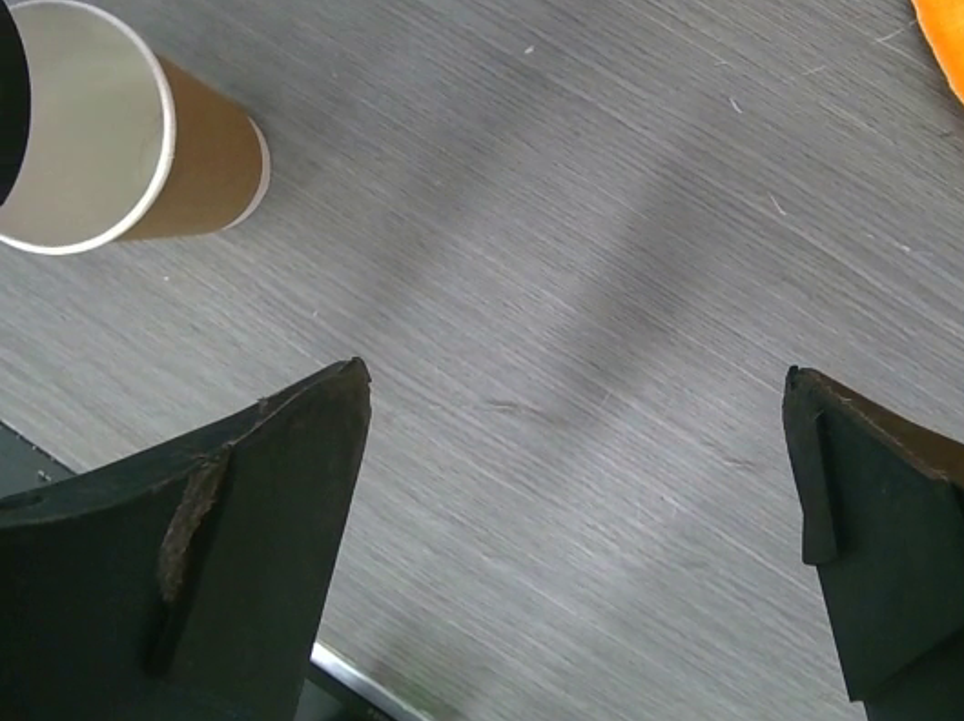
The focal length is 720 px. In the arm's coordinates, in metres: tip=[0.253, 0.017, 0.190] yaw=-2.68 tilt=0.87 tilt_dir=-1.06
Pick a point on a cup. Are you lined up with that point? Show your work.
Cup: at (139, 152)
Spot straight below the gripper: (602, 337)
Gap right in the image ≈ -0.167 m
Gap up in the image ≈ 0.069 m
Image right, in the arm's axes = (cos(yaw), sin(yaw)) = (cos(-2.68), sin(-2.68)) = (-0.895, -0.445)
Image up, in the arm's axes = (-sin(yaw), cos(yaw)) = (0.445, -0.895)
Move = gap right * image right + gap up * image up = -0.167 * (-0.895, -0.445) + 0.069 * (0.445, -0.895) = (0.180, 0.013) m
Goal = tip + move = (0.253, 0.017) + (0.180, 0.013) = (0.433, 0.030) m
Length of the move = sqrt(0.180^2 + 0.013^2) = 0.180 m
Lined up (within 0.02 m)? 0.180 >= 0.02, so no
